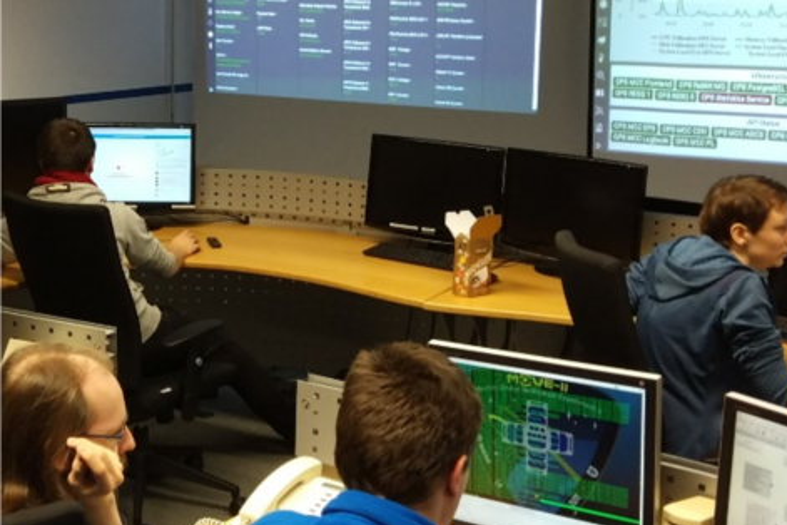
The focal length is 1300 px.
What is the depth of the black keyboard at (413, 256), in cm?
464.8
